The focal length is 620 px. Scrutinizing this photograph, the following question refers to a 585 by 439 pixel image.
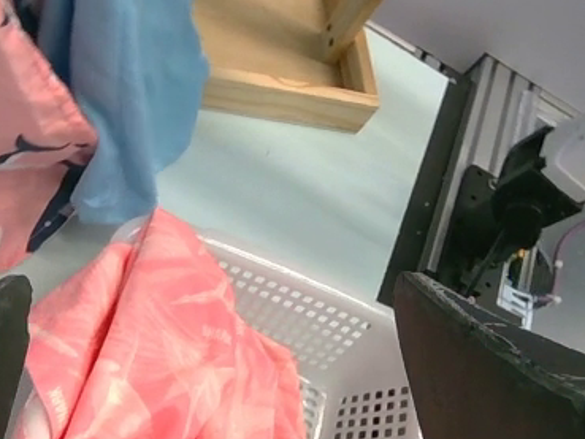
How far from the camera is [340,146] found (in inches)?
27.64

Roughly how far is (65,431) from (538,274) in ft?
1.804

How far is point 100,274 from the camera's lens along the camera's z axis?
1.336 ft

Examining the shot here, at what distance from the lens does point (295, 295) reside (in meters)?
0.488

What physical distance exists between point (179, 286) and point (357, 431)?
19.9cm

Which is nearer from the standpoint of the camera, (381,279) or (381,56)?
(381,279)

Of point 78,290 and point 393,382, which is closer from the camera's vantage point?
point 78,290

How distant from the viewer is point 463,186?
2.429 feet

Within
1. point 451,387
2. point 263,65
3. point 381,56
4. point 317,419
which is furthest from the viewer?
point 381,56

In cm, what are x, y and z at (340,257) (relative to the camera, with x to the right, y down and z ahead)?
(4.6, 3.8, 63.4)

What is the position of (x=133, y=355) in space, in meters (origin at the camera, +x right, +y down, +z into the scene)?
(-0.101, 0.087, 0.387)

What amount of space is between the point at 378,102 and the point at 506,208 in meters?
0.171

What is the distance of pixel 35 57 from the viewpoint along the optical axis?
12.84 inches

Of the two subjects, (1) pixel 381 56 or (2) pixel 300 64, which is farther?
(1) pixel 381 56

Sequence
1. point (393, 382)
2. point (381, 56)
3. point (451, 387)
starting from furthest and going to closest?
point (381, 56) → point (393, 382) → point (451, 387)

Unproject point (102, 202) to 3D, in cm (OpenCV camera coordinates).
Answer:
(-14.6, -1.3, 46.2)

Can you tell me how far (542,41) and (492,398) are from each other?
0.844m

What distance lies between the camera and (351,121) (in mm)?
696

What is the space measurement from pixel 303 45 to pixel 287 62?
0.041m

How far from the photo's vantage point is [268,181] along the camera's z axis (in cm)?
63.9

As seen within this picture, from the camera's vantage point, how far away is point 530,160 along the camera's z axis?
0.594 m

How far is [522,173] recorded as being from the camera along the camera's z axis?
58.9cm

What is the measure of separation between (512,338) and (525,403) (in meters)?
0.017
